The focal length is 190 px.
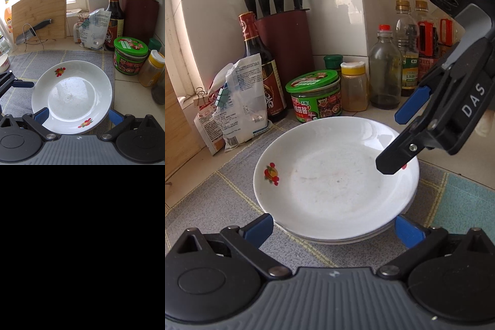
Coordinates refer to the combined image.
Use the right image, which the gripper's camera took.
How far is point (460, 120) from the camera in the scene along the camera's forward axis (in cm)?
7.3

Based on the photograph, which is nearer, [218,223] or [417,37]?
[218,223]

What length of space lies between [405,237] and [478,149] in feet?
0.86

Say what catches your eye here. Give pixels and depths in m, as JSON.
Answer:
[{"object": "grey mat", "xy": [209, 202], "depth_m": 0.242}, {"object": "teal cloth", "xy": [468, 208], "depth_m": 0.180}]

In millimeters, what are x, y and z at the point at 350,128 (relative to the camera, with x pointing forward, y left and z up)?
(248, -27, 48)

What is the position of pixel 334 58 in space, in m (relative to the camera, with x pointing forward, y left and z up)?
(0.347, -0.009, 0.220)

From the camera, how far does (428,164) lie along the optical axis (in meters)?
0.24

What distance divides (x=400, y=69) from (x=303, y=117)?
0.21 m

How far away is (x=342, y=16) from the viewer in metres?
0.30

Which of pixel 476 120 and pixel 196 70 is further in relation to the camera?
pixel 196 70

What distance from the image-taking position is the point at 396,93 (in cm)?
35.2

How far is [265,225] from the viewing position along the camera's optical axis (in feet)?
0.39

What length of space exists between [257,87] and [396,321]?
362mm

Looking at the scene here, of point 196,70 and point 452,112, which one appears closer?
point 452,112

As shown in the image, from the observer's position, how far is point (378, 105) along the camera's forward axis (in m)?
0.37

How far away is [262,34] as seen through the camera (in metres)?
0.30

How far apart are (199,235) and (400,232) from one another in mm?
124

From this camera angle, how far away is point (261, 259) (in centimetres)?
6.6
